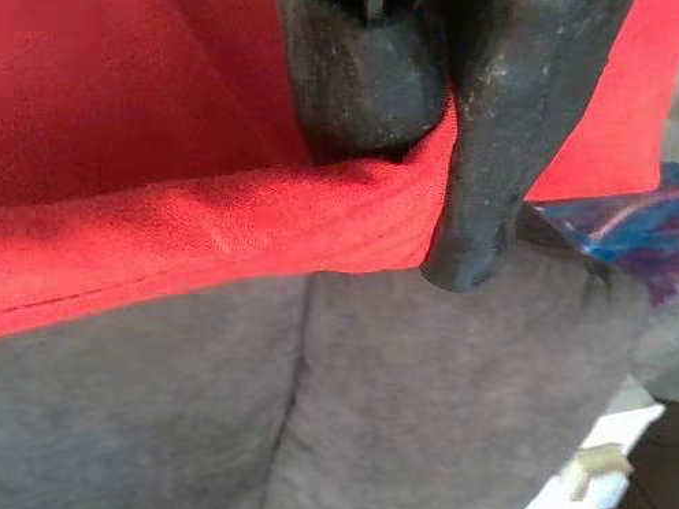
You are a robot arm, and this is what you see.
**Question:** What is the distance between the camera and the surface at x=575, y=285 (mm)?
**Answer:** approx. 390 mm

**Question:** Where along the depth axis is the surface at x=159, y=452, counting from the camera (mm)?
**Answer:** approx. 527 mm

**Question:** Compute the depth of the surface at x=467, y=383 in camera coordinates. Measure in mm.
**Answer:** approx. 392 mm

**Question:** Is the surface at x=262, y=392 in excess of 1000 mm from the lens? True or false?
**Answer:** false

